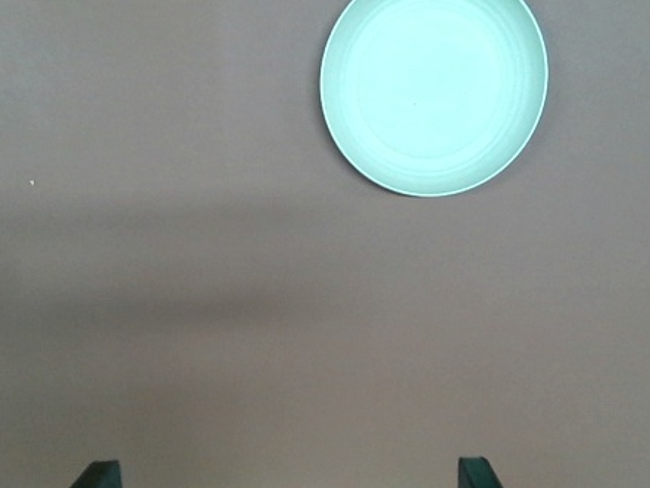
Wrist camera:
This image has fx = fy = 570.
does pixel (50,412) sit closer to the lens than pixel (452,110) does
No
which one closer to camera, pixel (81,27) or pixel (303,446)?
pixel (81,27)
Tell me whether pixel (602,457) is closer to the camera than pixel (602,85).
No
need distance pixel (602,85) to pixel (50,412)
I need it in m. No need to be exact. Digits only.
0.72
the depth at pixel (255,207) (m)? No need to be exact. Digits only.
0.62
